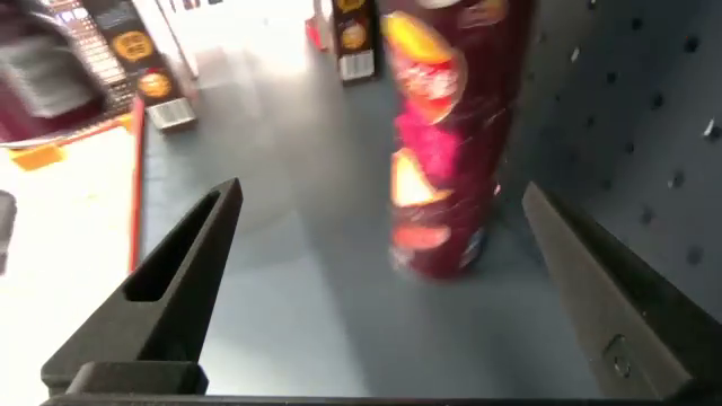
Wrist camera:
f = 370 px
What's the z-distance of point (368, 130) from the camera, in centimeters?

38.8 cm.

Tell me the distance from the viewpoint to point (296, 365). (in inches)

9.5 in.

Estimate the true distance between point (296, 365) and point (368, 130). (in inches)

9.5 in.

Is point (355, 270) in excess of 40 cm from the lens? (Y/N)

N.

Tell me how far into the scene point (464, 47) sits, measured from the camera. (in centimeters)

14.9 cm.

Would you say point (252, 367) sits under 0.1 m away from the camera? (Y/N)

N.

